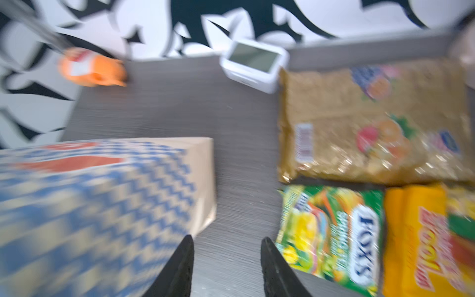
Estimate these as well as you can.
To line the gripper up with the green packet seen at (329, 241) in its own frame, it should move 14.3 centimeters right and 12.2 centimeters down.
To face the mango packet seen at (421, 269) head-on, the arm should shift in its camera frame down.
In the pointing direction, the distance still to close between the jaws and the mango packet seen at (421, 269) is 4.6 centimeters.
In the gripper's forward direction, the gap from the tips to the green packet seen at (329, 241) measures 8.8 centimeters.
